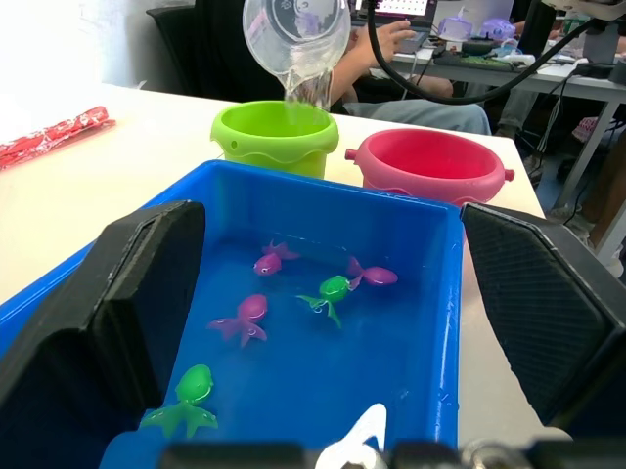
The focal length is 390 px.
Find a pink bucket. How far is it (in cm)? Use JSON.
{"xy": [431, 165], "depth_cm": 36.6}
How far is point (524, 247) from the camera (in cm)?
7.2
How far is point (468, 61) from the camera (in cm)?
102.8
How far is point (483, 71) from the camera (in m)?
0.998
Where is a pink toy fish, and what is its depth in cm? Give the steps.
Pixel: (270, 263)
Edges: (254, 269), (287, 247)
Apparent span = √((287 − 254)² + (269 − 247)²) = 40 px
Real span ≈ 3.2 cm
Depth = focal length × real span / apparent span = 390 × 3.2 / 40 = 31.2 cm
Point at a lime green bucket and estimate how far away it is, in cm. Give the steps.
Pixel: (305, 139)
Edges: (214, 122), (337, 146)
Apparent span = √((337 − 214)² + (146 − 122)²) = 125 px
Real span ≈ 10.9 cm
Depth = focal length × real span / apparent span = 390 × 10.9 / 125 = 34.0 cm
